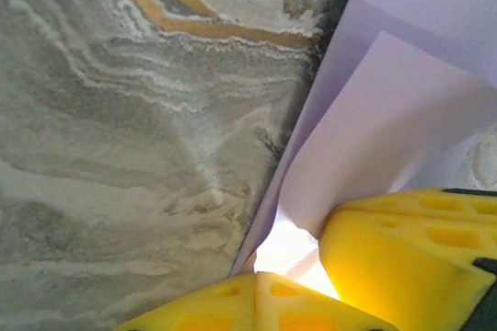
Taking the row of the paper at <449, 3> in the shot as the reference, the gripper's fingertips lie below it.
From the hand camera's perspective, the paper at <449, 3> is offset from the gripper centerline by 7 centimeters up.
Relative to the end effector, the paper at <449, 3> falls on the right.
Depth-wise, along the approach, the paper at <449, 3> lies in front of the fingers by 3 centimeters.
